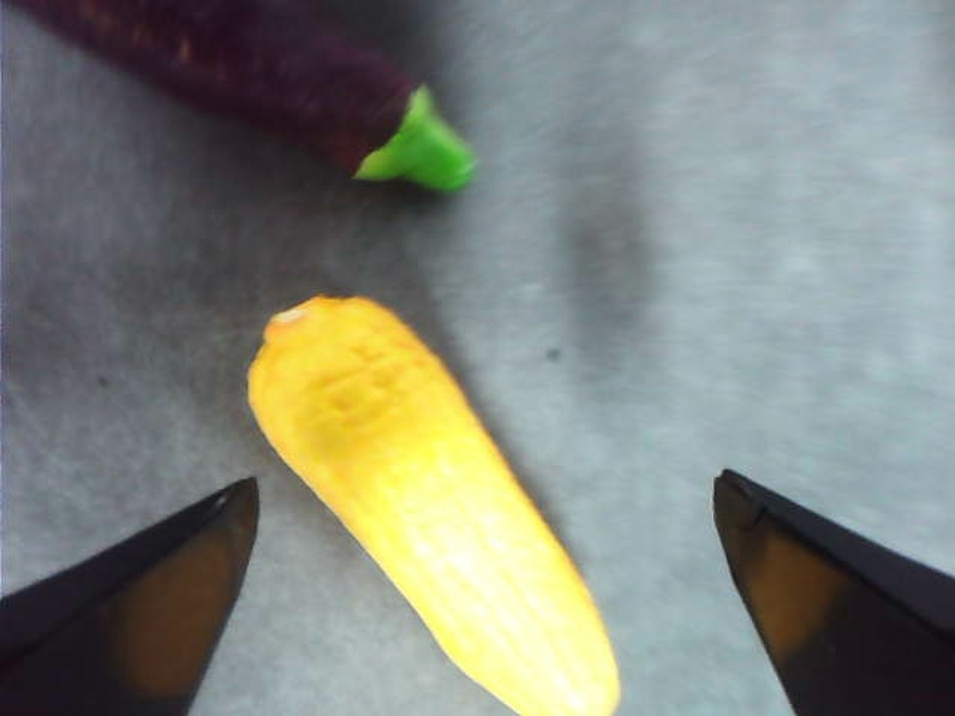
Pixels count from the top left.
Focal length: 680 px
Panning a tight window horizontally from the eggplant at (238, 66) toward the corn at (427, 509): is that a pan to the left or right? right
Which direction word would guide someone correctly about where the corn at (427, 509) is relative to the eggplant at (238, 66), right or left? right
Looking from the bottom of the picture upward, is the corn at (427, 509) seen earlier than the eggplant at (238, 66)? yes
